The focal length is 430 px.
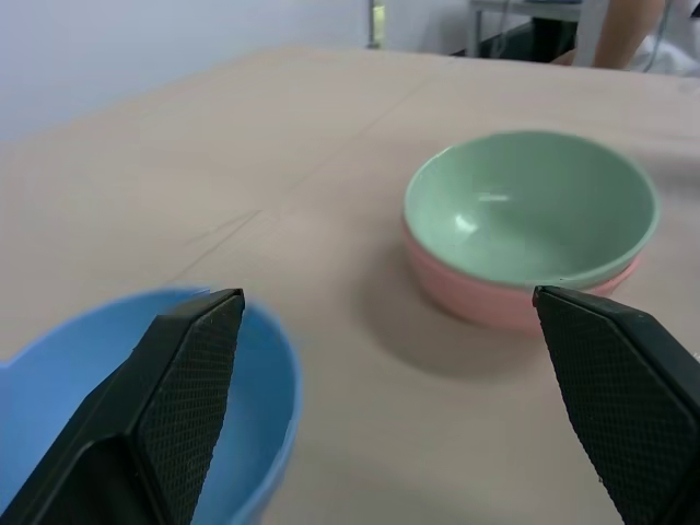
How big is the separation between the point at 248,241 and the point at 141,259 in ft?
0.27

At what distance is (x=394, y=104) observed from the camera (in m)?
0.56

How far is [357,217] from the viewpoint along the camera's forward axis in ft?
1.16

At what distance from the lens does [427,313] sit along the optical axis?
0.858 ft

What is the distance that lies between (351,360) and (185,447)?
17.8cm

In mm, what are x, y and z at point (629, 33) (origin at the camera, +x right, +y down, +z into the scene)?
(561, -464, 854)

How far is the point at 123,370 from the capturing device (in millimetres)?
65

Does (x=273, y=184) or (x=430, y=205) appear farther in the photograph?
(x=273, y=184)

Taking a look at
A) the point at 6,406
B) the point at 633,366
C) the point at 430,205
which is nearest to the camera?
the point at 633,366

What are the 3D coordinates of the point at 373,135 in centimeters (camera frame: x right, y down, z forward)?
(2.7, -14.7, 49.0)

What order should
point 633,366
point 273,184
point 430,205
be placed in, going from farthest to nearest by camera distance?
1. point 273,184
2. point 430,205
3. point 633,366

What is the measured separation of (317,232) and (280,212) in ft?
0.16

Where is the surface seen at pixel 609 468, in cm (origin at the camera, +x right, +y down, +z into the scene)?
(4.5, 3.5, 7.4)

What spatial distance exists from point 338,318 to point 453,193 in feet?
0.38

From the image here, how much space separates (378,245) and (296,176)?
14.4 centimetres

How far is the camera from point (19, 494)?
5.2 cm

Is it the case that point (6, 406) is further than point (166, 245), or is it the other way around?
point (166, 245)

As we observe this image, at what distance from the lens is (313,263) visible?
0.31m

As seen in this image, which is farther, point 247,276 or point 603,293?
point 247,276

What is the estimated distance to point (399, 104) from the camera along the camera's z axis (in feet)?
1.85

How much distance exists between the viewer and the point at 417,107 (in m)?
0.55

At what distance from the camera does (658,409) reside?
6.2 centimetres

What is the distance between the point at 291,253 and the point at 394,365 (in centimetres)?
12.6
